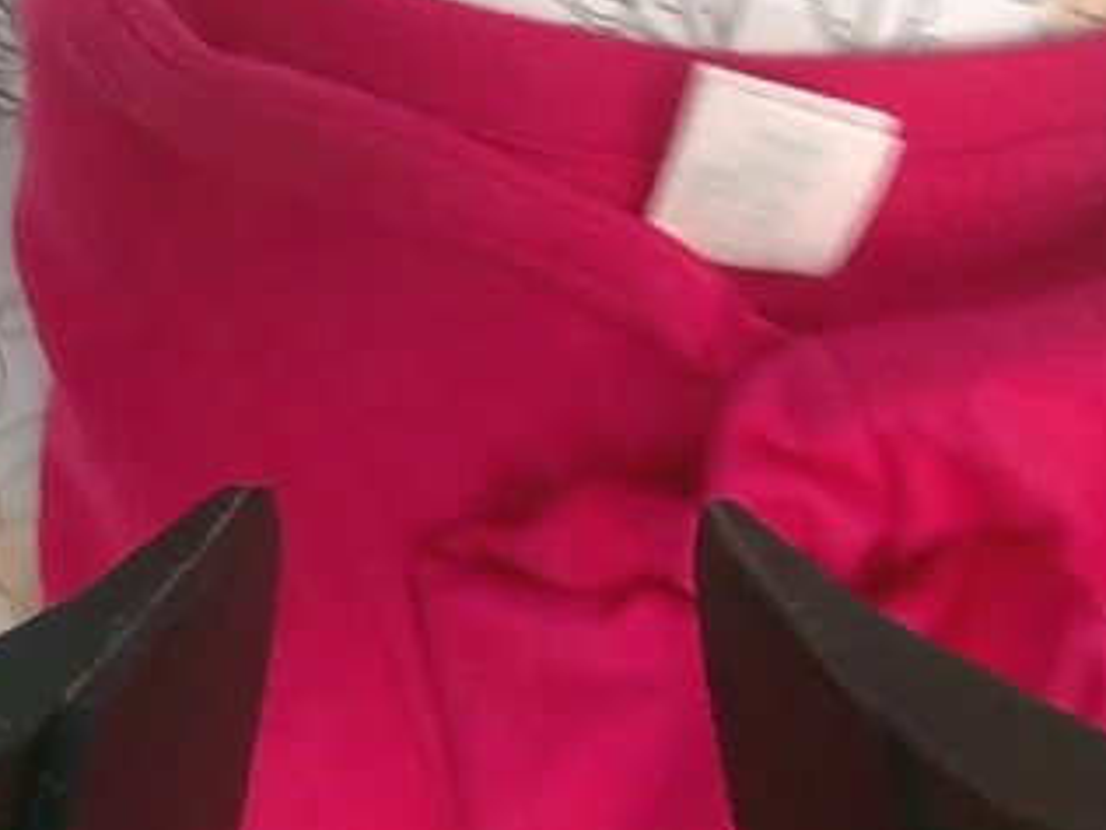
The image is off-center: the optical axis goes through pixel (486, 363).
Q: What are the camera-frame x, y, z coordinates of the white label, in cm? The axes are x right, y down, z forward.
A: [3.7, -2.4, 17.4]
